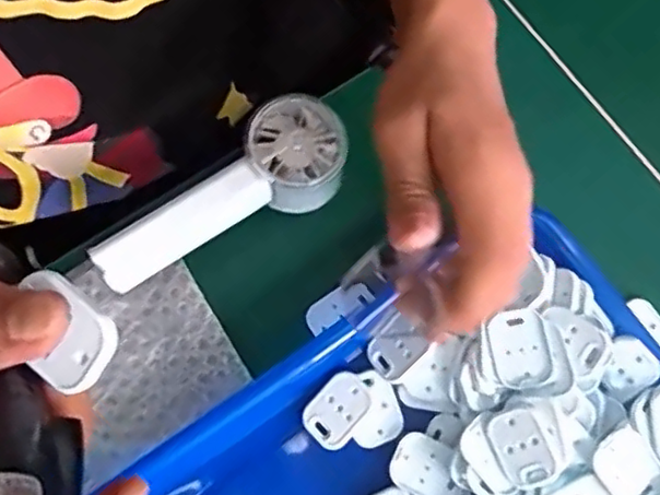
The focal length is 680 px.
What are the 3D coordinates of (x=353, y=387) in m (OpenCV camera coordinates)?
(0.014, 0.077, 0.386)

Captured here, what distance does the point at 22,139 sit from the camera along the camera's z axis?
337mm

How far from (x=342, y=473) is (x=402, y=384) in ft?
0.195

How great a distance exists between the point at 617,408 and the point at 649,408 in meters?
0.016

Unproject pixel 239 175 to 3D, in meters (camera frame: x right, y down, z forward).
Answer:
(-0.050, -0.040, 0.379)

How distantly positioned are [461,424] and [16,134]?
27.3 cm

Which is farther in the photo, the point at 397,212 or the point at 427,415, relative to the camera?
the point at 427,415

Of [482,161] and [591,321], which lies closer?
[482,161]

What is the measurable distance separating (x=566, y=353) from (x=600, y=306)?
0.038 meters

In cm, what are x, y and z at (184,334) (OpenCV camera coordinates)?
(-8.4, 5.0, 40.6)

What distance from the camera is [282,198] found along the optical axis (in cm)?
39.2

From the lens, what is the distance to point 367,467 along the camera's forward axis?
1.267ft

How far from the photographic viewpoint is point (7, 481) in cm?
18.3

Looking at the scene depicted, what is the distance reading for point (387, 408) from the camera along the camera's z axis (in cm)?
38.7

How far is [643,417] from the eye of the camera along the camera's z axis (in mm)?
357

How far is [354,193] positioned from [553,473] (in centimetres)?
22.1

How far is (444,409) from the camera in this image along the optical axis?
14.96 inches

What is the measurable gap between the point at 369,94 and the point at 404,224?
0.217 meters

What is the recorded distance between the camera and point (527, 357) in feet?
1.187

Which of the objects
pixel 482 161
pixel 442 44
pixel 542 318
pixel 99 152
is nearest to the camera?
pixel 482 161

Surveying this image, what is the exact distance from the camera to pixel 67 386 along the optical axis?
232mm

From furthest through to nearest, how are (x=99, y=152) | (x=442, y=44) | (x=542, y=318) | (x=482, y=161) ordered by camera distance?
(x=99, y=152), (x=542, y=318), (x=442, y=44), (x=482, y=161)

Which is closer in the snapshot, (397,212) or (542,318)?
(397,212)
